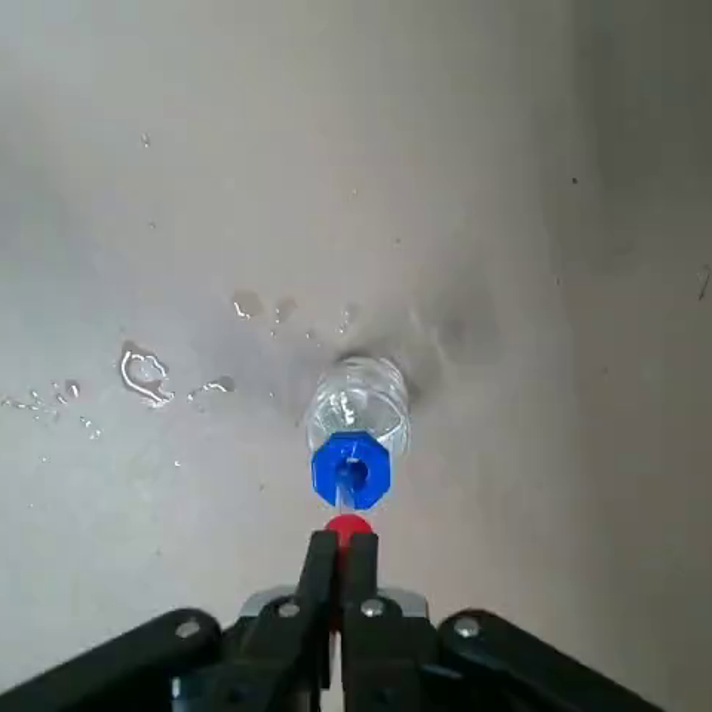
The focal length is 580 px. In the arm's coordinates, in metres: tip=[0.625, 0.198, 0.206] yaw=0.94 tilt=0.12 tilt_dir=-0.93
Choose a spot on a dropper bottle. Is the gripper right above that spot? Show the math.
Dropper bottle: at (355, 424)
Going straight down, the gripper lands at: (370, 412)
Error right in the image ≈ -0.007 m
Error up in the image ≈ -0.004 m
Image right, in the arm's axes = (cos(yaw), sin(yaw)) = (cos(0.94), sin(0.94)) = (0.590, 0.808)
Image up, in the arm's axes = (-sin(yaw), cos(yaw)) = (-0.808, 0.590)
Move = error right × image right + error up × image up = -0.007 × (0.590, 0.808) + (-0.004) × (-0.808, 0.590) = (-0.001, -0.008) m
Goal = tip + move = (0.625, 0.198) + (-0.001, -0.008) = (0.624, 0.190) m
Length of the move = √((-0.001)² + (-0.008)²) = 0.008 m
Lined up (within 0.02 m)? 0.008 < 0.02, so yes
